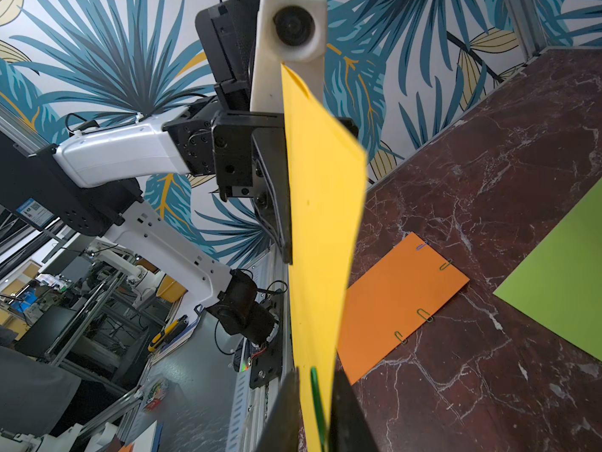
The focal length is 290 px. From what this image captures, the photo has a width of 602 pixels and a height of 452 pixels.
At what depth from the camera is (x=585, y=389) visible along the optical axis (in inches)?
9.36

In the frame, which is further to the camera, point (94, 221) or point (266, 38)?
point (94, 221)

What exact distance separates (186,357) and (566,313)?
0.79 meters

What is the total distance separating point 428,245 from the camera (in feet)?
1.50

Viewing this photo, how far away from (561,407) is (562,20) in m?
0.65

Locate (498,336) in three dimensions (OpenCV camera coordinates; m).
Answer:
(0.218, 0.113, 0.308)

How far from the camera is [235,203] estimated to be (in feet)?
2.63

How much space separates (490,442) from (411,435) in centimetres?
7.7

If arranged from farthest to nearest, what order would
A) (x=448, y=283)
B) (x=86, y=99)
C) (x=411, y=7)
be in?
(x=86, y=99) > (x=411, y=7) > (x=448, y=283)

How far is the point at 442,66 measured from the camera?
0.65 metres

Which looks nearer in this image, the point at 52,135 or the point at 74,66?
the point at 74,66

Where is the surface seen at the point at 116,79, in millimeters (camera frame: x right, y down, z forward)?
(-401, -299, 639)

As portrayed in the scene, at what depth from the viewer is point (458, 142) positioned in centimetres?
57.1

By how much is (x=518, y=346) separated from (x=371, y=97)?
0.56m

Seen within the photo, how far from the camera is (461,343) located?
1.085ft

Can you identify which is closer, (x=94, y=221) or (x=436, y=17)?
(x=94, y=221)

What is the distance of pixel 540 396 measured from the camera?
25.5 centimetres

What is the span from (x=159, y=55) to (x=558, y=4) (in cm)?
79.7

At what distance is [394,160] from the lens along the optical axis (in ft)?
2.46

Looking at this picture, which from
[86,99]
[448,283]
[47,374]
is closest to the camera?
[448,283]

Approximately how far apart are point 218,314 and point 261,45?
43.8cm

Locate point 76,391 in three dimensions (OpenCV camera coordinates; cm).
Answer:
(-84.2, 58.0, 112.1)

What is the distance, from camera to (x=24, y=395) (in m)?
0.92
